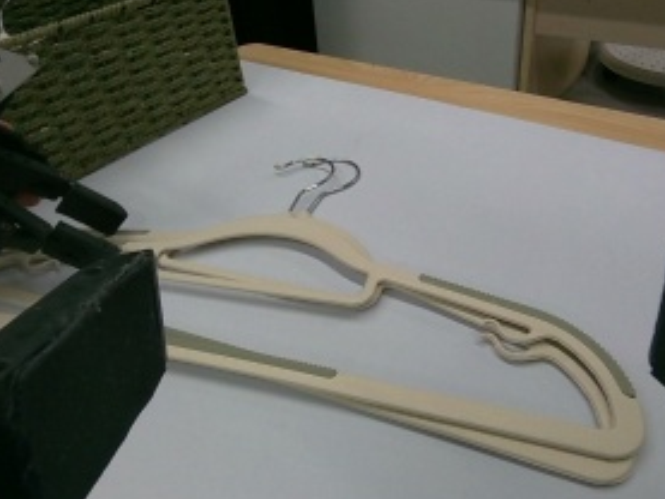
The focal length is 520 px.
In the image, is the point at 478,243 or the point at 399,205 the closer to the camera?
the point at 478,243

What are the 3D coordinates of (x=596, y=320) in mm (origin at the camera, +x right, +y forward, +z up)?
(137, 265, -37)

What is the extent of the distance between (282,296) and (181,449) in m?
0.100

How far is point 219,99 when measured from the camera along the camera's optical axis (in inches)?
20.89

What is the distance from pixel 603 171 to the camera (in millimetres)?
365

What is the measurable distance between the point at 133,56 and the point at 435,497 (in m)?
0.416

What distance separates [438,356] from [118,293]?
20.8cm

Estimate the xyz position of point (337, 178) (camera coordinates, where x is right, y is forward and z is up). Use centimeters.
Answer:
(0.4, 40.4, 5.5)

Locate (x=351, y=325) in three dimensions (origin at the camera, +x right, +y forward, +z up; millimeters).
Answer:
(11, 287, -41)

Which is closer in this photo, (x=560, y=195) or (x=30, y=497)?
(x=30, y=497)

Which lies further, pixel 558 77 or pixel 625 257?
pixel 558 77

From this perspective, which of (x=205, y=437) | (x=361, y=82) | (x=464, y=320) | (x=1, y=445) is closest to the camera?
(x=1, y=445)

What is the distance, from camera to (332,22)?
168.5cm

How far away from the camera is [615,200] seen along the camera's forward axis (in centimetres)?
33.8

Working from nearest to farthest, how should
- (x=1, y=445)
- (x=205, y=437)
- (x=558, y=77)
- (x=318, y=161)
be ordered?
(x=1, y=445)
(x=205, y=437)
(x=318, y=161)
(x=558, y=77)

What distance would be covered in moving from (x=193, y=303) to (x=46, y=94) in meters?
0.226

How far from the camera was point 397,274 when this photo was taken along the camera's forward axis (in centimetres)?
30.6

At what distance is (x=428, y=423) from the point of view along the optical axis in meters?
0.233

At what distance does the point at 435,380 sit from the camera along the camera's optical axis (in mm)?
252

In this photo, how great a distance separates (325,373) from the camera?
26.3cm

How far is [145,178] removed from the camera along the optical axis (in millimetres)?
442

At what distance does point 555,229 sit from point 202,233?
9.23 inches

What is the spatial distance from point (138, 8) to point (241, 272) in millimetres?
265
